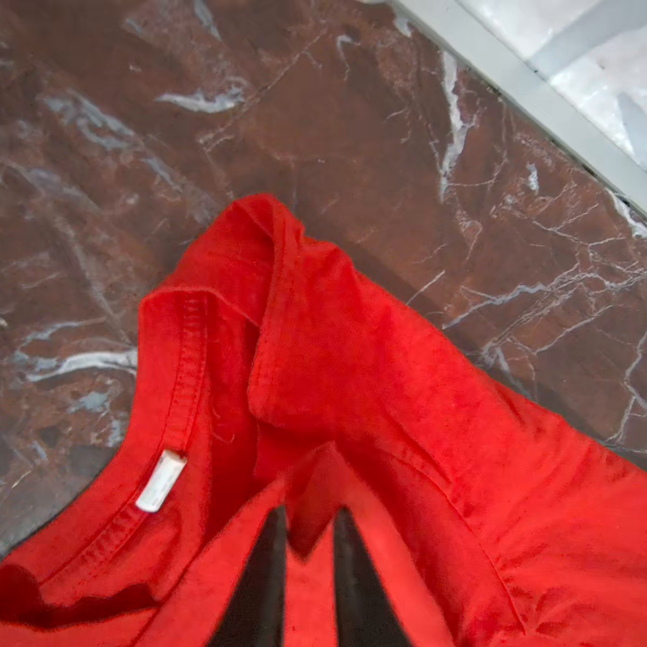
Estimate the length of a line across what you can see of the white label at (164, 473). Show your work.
True size ≈ 2.8 cm
Edges: (143, 510), (176, 453)
Apparent size = √((176 - 143)² + (510 - 453)²) = 66 px
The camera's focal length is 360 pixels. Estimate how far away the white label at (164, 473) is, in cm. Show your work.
Distance = focal length · true size / apparent size = 360 · 2.8 / 66 = 15.3 cm
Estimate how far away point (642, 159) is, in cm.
23.4
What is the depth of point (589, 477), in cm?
21.4
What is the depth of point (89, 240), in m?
0.153
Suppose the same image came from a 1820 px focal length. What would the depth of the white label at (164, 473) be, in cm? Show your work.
Distance = focal length · true size / apparent size = 1820 · 2.8 / 66 = 77.2 cm
